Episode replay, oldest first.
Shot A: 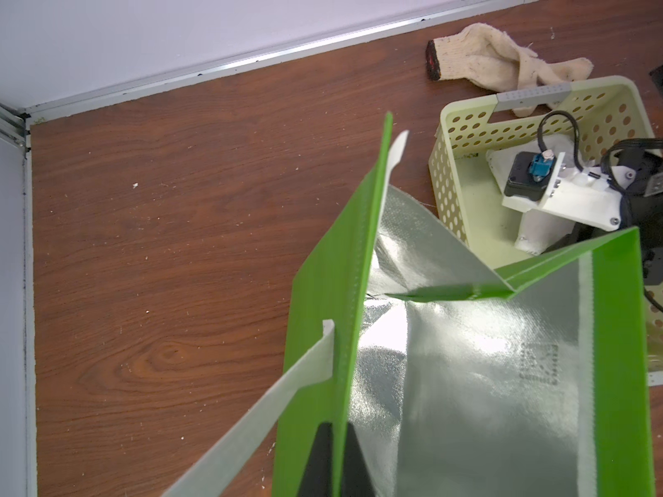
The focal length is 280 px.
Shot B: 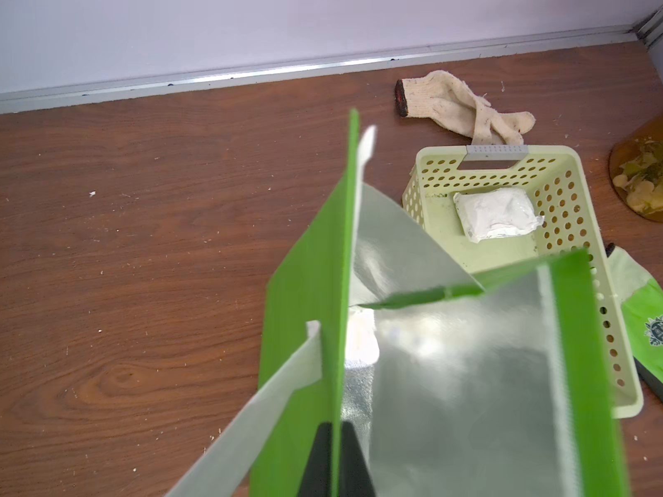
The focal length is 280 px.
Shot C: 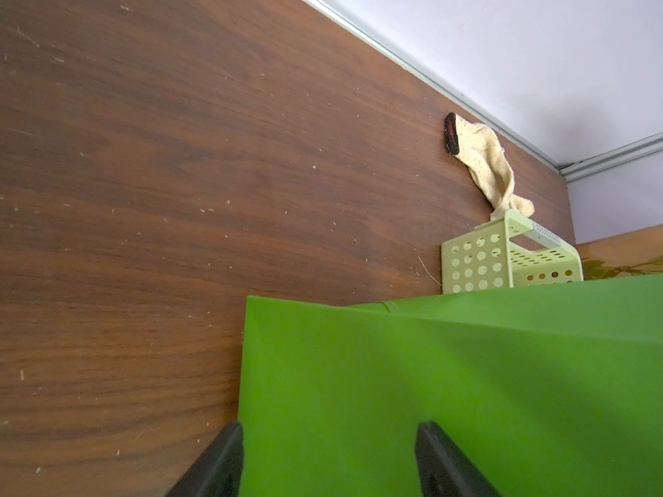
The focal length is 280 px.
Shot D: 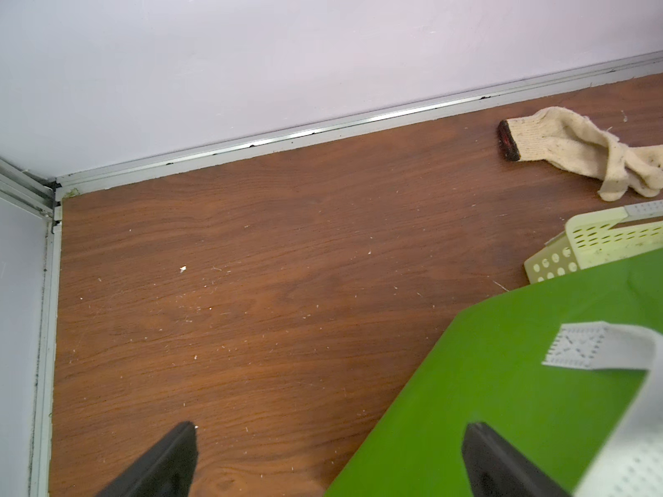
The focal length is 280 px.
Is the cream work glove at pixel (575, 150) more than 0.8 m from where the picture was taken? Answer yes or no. no
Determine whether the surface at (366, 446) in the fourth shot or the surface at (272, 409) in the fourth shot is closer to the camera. surface at (366, 446) in the fourth shot
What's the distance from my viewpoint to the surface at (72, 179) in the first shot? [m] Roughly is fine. 0.42
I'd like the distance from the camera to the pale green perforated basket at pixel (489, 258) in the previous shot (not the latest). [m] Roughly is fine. 0.30
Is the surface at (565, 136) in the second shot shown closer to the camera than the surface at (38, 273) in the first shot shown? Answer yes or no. no
